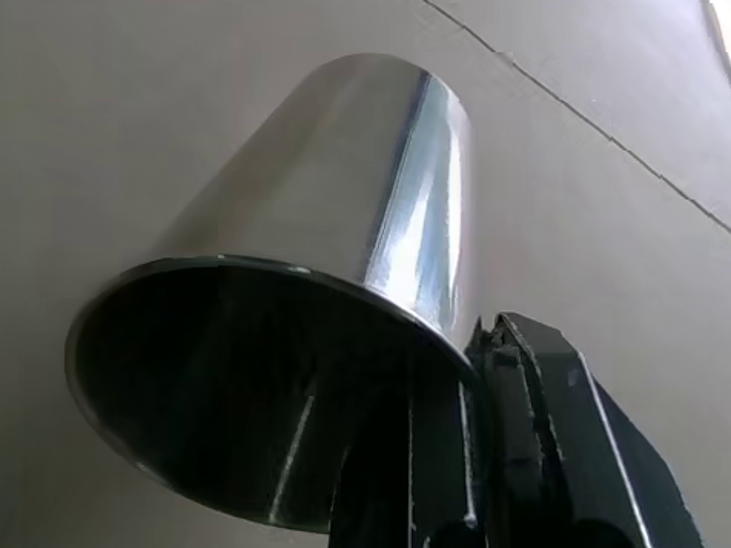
**Question:** Which has the larger depth value, the cup at <306, 275> or the spot at <624, 264>?
**Answer:** It's the spot at <624, 264>.

**Question:** Find the distance between the spot at <395, 178> and the camera.
**Answer:** I'd estimate 0.093 m.

**Question:** Please give distance of the spot at <295, 201> from the cup at <306, 275>.
**Answer:** Roughly 0.015 m.

